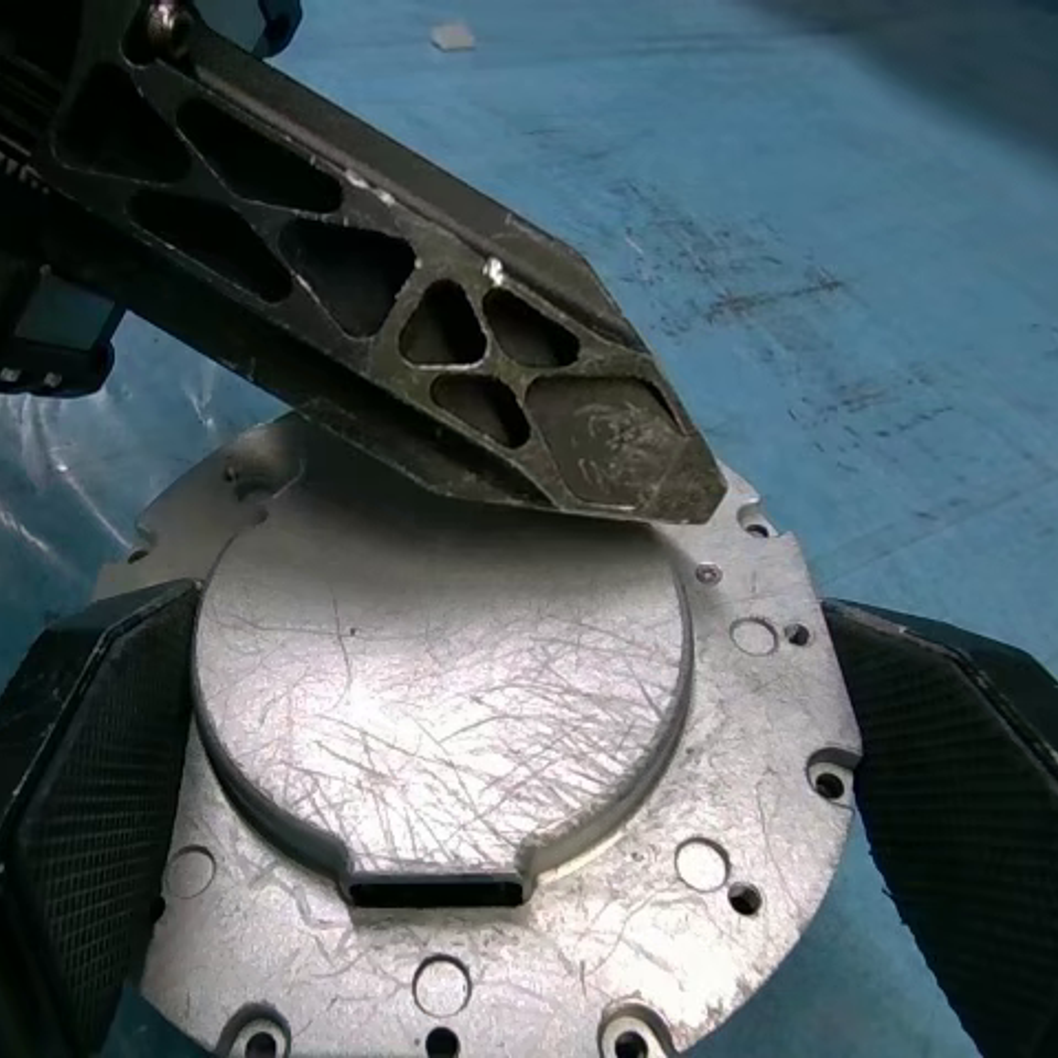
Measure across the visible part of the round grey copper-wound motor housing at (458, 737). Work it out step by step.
Real size: about 6.5 cm
Endpoints: (195, 737), (858, 737)
Size in the image = 858 - 195 = 663 px
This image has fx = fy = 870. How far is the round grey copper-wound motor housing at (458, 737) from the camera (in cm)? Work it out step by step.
Distance = focal length * real size / size in the image = 870 * 6.5 / 663 = 8.5 cm
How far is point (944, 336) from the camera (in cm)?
24.0
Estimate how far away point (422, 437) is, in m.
0.089
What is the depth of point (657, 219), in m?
0.263
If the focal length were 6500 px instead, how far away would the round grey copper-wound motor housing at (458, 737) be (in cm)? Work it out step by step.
Distance = focal length * real size / size in the image = 6500 * 6.5 / 663 = 63.7 cm
